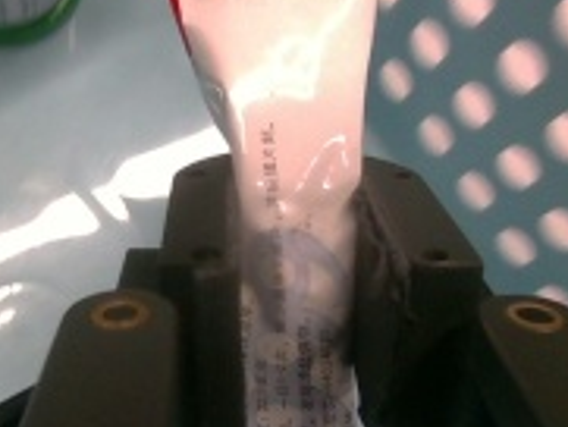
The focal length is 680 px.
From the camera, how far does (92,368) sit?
0.065 meters

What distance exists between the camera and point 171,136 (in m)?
0.160

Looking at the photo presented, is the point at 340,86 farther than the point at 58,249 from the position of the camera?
No

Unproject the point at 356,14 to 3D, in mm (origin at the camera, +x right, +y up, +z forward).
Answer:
(10, 27, 96)

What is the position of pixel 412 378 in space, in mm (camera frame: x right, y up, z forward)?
(16, -20, 83)

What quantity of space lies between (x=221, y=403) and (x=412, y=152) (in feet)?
0.319

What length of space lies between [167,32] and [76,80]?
0.025m

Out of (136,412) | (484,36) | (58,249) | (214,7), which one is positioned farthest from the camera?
(58,249)

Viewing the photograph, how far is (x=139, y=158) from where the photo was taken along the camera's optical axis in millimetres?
157

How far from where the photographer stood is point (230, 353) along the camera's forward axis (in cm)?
8.0

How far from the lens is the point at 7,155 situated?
151 mm

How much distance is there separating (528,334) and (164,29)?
0.121m

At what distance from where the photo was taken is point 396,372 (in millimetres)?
83

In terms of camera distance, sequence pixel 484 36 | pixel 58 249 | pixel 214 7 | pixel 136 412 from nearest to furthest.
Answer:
1. pixel 136 412
2. pixel 214 7
3. pixel 484 36
4. pixel 58 249

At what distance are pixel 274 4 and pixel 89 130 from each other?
0.248ft

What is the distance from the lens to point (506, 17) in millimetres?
121

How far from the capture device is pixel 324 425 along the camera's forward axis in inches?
3.69

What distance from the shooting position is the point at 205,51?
0.094 metres

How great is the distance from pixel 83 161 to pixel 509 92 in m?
0.091

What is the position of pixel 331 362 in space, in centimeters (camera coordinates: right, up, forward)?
(0.7, -2.1, 9.6)

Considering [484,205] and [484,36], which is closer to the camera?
[484,36]

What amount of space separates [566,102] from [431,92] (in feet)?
0.104

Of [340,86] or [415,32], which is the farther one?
[415,32]
